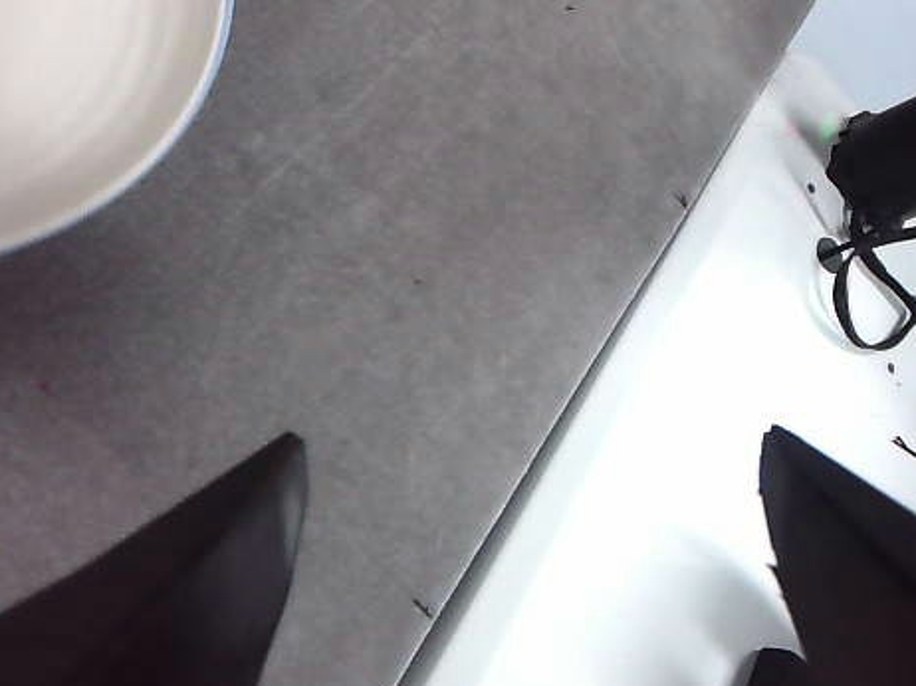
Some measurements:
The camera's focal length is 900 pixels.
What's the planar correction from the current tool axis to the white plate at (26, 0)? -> 15.6 cm to the left / 4.3 cm up
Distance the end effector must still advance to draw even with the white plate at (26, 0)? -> 17.7 cm
